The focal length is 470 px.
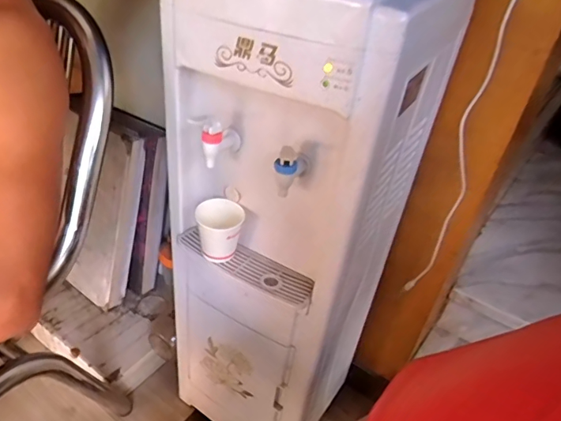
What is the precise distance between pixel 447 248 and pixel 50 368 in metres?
0.70

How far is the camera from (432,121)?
687 mm

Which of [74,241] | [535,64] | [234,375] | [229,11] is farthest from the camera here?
[234,375]

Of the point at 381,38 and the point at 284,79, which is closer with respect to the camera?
the point at 381,38

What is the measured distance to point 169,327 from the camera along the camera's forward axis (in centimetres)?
95.7

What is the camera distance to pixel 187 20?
1.713 ft

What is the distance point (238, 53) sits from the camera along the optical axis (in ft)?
1.64

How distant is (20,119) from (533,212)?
148.0 centimetres

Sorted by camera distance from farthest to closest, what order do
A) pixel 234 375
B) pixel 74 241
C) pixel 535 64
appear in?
pixel 234 375 → pixel 535 64 → pixel 74 241

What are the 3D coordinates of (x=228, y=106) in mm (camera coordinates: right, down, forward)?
(-68, -128, 598)

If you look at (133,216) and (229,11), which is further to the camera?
(133,216)

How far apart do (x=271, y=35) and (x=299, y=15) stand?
0.04m

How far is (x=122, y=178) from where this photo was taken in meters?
0.96

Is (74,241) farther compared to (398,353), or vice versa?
(398,353)

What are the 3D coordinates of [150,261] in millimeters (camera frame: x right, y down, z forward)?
(-326, 129, 1121)

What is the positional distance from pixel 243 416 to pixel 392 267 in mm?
408

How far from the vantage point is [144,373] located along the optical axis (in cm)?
98.7

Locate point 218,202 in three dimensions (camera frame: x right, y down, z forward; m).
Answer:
(-0.091, -0.009, 0.665)

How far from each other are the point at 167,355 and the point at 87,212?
515 millimetres

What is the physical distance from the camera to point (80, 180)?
1.823 feet

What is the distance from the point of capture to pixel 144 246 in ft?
3.52

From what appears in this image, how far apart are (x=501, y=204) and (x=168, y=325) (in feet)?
3.52

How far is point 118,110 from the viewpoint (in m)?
1.04
